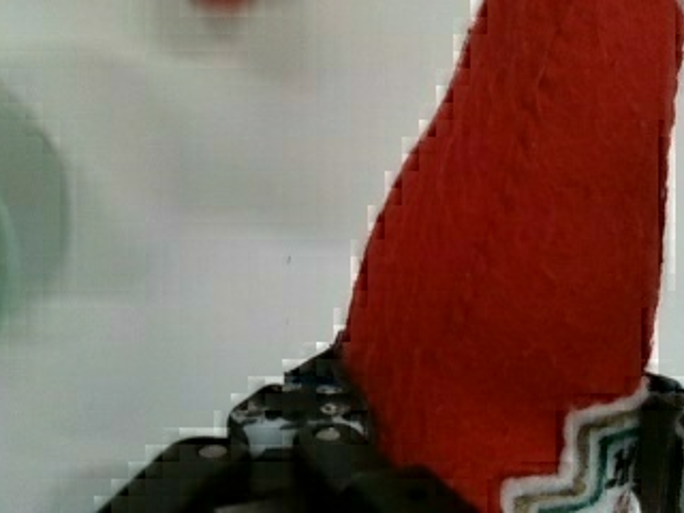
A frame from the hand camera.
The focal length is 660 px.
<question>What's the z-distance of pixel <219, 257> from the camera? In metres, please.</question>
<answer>Close to 0.329 m.</answer>
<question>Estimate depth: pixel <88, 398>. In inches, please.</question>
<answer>Roughly 12.4 in from the viewpoint.</answer>
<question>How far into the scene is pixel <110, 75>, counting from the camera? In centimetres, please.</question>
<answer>33.3 cm.</answer>
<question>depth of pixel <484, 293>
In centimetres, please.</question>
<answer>Around 17.2 cm.</answer>
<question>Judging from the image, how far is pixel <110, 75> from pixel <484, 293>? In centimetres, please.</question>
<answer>Just about 24.4 cm.</answer>
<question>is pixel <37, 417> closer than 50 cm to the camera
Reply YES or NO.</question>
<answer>YES</answer>
